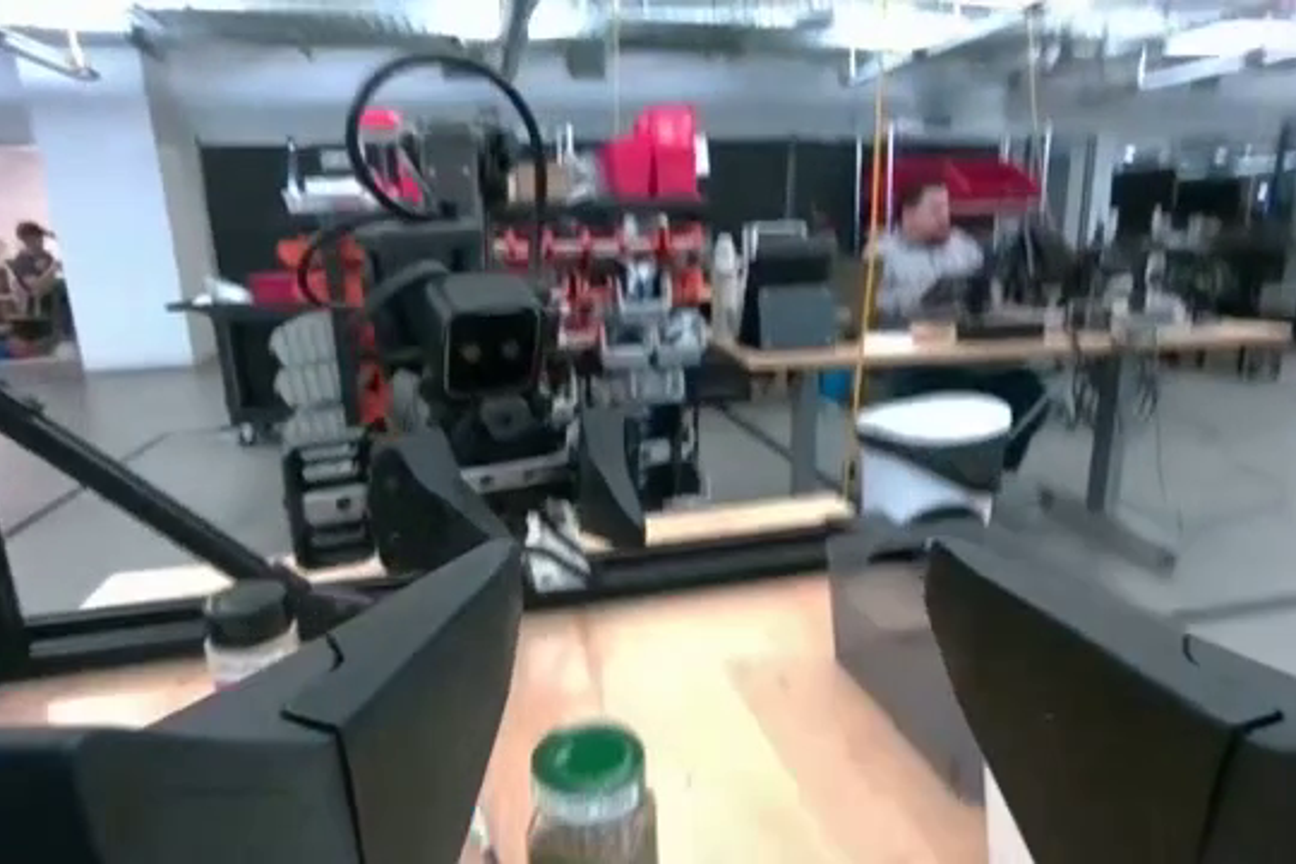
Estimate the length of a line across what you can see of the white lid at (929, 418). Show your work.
Physical size ~ 42.3 cm
Edges: (858, 418), (1011, 418)
Size in the image = 1011 - 858 = 153 px
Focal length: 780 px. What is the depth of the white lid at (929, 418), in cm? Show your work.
Depth = focal length * physical size / size in the image = 780 * 42.3 / 153 = 215.6 cm
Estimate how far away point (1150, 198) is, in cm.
454.8
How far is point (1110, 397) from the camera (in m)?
2.763
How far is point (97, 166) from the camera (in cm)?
465.3
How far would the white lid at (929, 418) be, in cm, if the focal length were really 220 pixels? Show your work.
Depth = focal length * physical size / size in the image = 220 * 42.3 / 153 = 60.8 cm
